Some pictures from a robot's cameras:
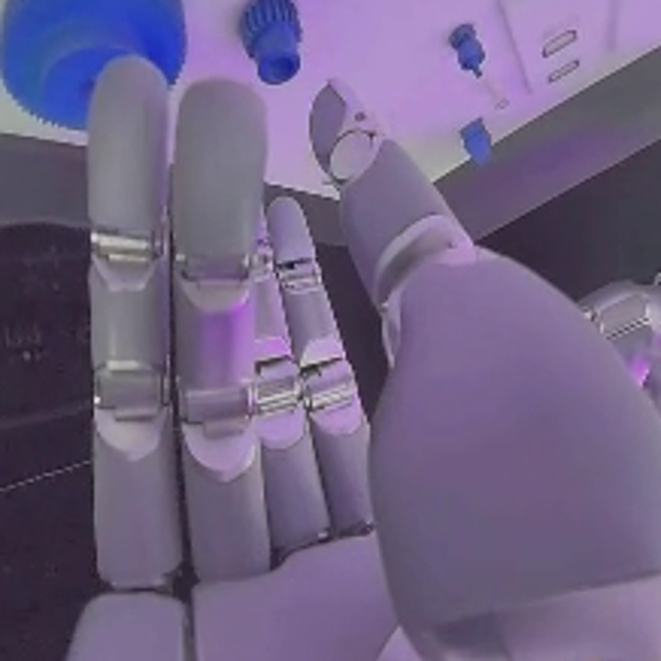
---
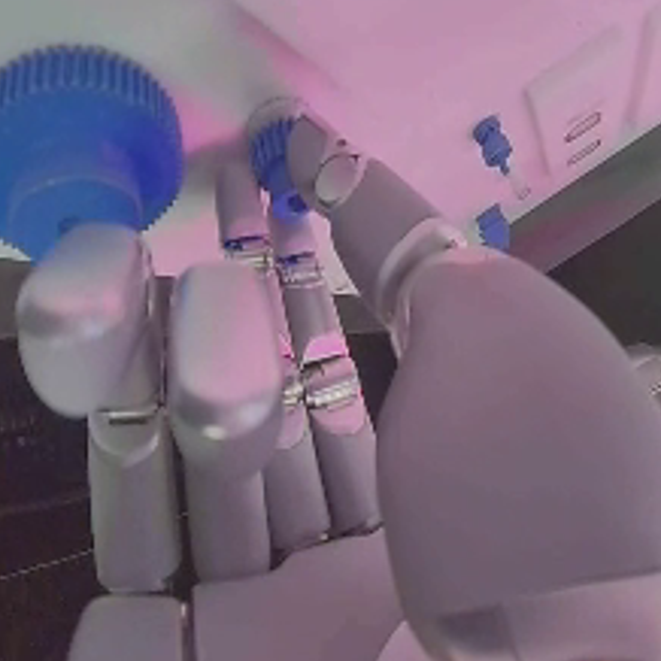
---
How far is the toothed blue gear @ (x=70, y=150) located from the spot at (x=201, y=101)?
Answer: 40 mm
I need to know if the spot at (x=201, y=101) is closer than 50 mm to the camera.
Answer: no
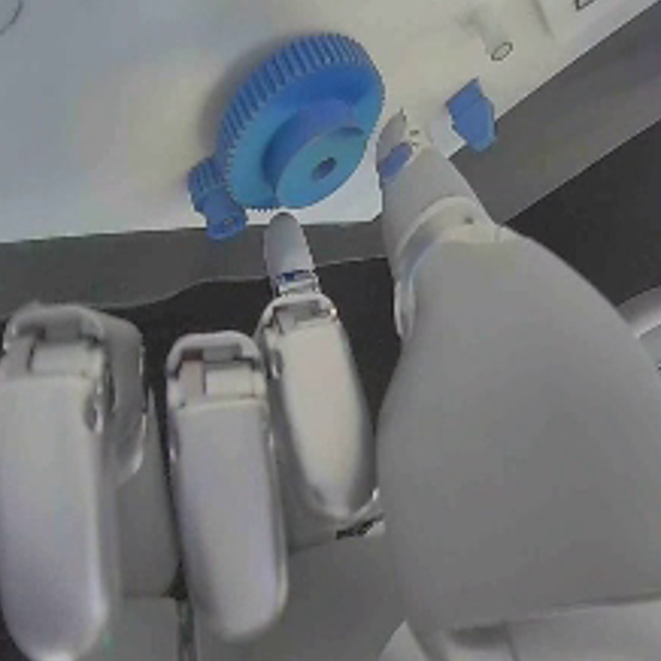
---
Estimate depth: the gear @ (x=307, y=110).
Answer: 120 mm
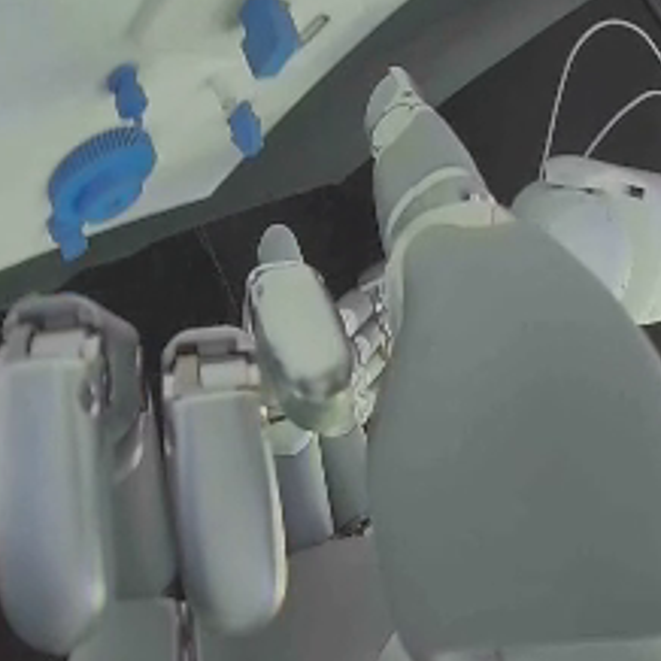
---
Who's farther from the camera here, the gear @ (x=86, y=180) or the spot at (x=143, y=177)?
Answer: the spot at (x=143, y=177)
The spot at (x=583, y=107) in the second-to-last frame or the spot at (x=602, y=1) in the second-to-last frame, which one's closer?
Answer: the spot at (x=602, y=1) in the second-to-last frame
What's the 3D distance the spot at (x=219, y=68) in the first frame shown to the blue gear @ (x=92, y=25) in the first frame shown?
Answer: 68 mm
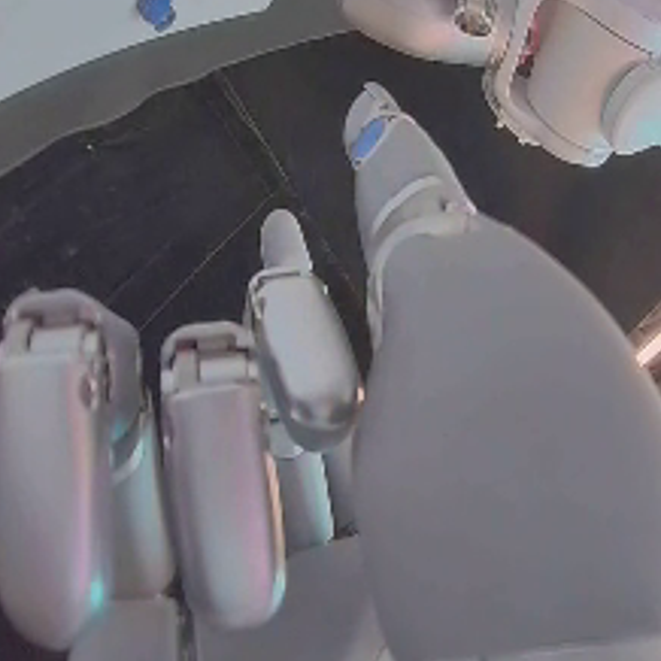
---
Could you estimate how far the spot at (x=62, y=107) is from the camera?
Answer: 249 mm
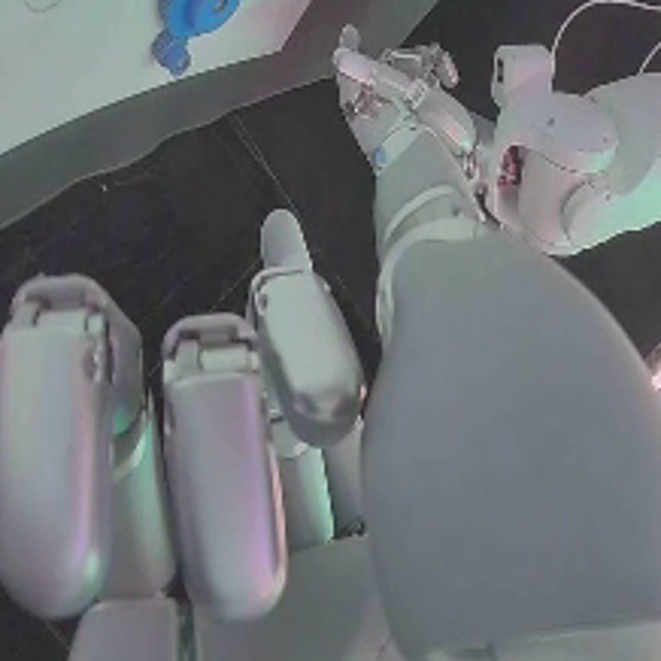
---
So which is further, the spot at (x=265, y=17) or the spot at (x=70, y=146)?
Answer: the spot at (x=265, y=17)
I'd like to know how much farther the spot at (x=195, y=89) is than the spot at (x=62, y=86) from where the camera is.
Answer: 133 mm
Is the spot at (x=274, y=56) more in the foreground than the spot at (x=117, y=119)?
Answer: no
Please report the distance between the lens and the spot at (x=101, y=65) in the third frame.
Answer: 90 mm
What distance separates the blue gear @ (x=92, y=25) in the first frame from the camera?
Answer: 91 mm
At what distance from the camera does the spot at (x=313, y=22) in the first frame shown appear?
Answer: 147 mm
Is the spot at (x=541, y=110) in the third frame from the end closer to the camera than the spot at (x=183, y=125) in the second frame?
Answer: no
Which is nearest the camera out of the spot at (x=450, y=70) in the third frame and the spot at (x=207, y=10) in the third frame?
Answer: the spot at (x=207, y=10) in the third frame
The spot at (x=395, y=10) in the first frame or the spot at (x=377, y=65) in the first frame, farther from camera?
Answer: the spot at (x=377, y=65) in the first frame
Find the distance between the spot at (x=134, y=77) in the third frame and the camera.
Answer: 99 mm
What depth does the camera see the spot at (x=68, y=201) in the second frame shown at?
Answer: 84 mm
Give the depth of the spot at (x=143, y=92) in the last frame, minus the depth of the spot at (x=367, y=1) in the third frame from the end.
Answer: 57 mm
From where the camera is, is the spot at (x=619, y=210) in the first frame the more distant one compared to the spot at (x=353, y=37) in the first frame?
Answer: yes
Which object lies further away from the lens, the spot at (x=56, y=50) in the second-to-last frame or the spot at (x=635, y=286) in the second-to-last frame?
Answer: the spot at (x=635, y=286) in the second-to-last frame
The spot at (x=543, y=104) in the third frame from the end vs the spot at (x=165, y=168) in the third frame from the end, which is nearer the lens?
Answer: the spot at (x=165, y=168) in the third frame from the end
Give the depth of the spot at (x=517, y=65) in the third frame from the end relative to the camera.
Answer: 581 mm
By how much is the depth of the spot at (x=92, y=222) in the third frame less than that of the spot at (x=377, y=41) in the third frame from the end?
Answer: 131 mm
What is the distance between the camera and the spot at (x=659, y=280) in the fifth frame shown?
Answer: 1002 mm
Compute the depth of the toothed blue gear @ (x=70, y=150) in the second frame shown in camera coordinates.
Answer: 81 mm
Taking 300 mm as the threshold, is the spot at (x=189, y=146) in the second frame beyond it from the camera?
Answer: no
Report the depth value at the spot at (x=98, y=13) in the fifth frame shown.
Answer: 204 mm
